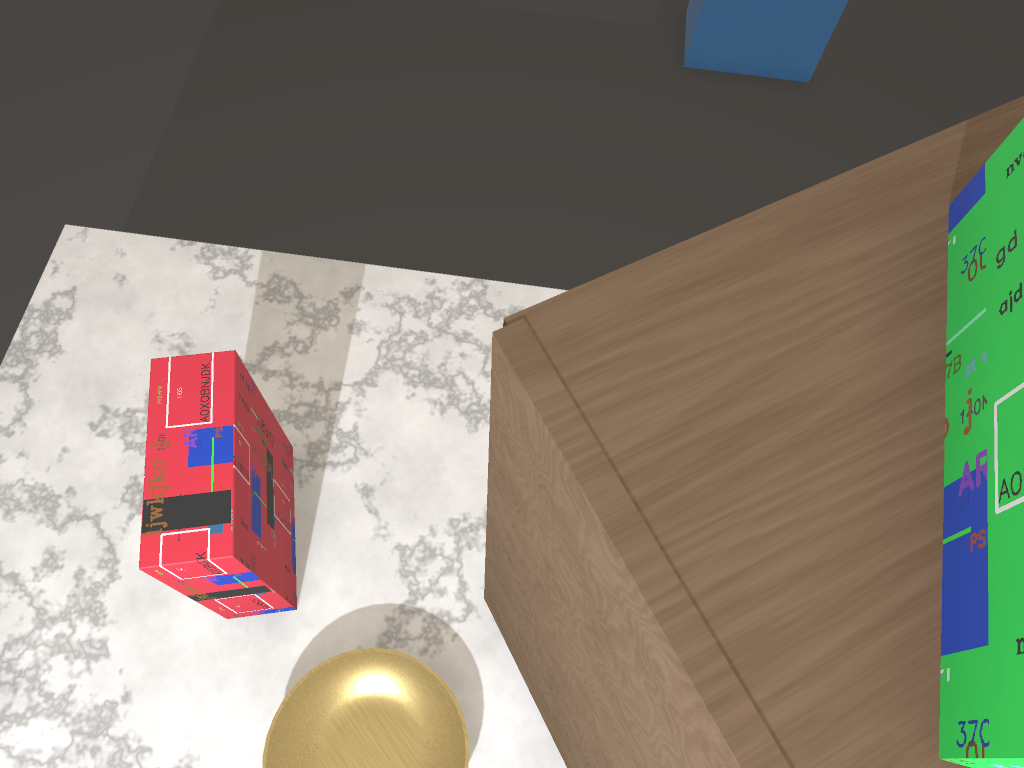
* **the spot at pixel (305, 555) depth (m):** 0.74
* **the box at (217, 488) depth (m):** 0.55
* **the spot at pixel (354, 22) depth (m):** 2.06
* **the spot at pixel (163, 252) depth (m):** 0.88
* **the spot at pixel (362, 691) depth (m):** 0.69
